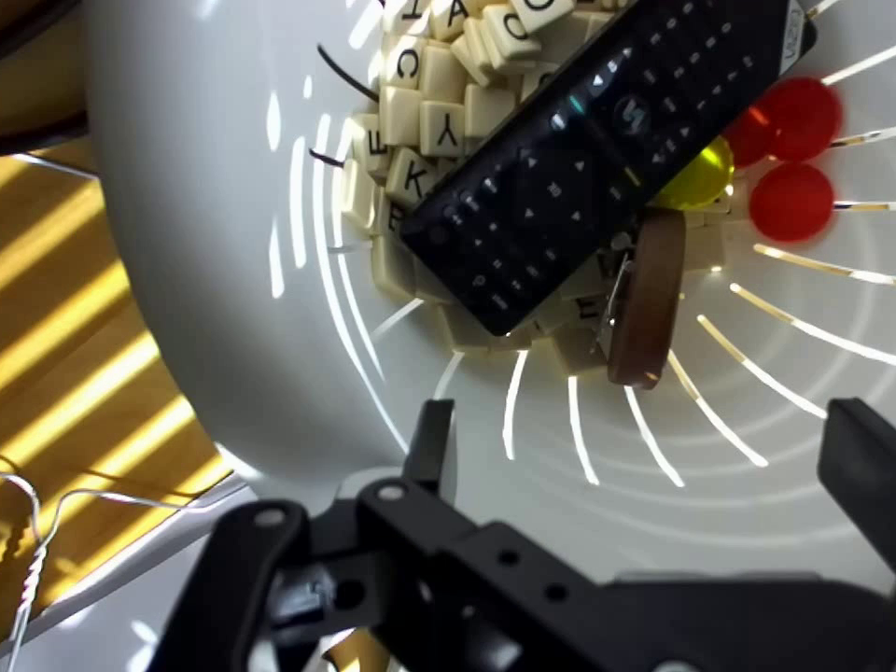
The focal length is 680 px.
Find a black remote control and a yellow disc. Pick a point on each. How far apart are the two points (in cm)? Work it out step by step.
Black remote control: pixel (573, 164), depth ≈ 23.4 cm
Yellow disc: pixel (702, 180), depth ≈ 26.5 cm
Gap in the image plane ≈ 5.2 cm
Depth gap = 26.5 − 23.4 = 3.1 cm
Total distance = √(gap in the image plane² + depth gap²) = √(5.2² + 3.1²) = 6.1 cm
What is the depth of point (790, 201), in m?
0.274
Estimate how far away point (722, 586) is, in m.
0.095
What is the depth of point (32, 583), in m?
0.283
